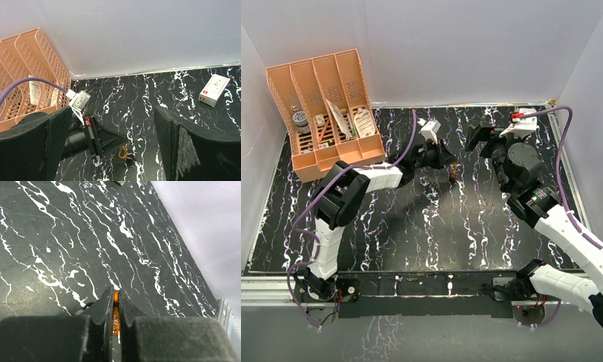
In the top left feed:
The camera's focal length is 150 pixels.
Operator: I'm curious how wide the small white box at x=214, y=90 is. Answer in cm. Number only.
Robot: 5.6
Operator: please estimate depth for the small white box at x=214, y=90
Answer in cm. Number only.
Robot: 48.4
